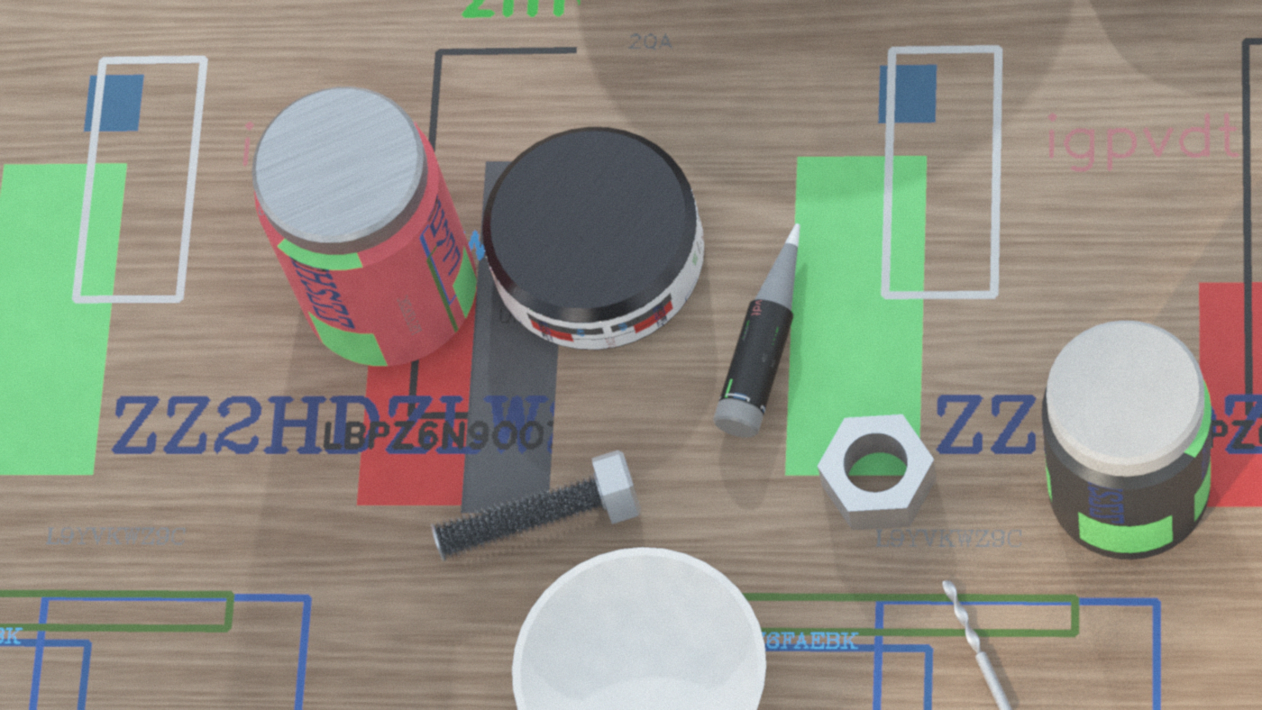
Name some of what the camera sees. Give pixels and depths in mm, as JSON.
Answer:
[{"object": "can", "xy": [593, 238], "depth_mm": 1621}, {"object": "jar", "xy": [1127, 440], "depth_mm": 1492}]

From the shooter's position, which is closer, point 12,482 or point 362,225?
point 362,225

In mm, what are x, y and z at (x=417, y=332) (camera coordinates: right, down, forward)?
(-83, -9, 1622)

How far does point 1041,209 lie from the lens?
1.641 metres

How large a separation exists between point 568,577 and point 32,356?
251mm

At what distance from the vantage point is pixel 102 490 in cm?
164.3

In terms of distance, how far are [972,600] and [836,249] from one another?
0.519 ft

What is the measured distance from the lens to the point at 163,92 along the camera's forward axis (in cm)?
171.1

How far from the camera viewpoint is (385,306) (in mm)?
1593

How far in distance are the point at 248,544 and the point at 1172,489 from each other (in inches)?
14.37

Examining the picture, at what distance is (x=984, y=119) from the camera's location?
166.0 centimetres

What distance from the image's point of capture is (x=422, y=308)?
160.8 cm

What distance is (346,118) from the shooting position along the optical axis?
1562mm

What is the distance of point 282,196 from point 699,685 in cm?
24.3

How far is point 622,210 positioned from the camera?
5.330ft

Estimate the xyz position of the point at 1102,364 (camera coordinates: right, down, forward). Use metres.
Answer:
(0.171, 0.003, 1.505)

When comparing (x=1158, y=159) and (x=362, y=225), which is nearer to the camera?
(x=362, y=225)
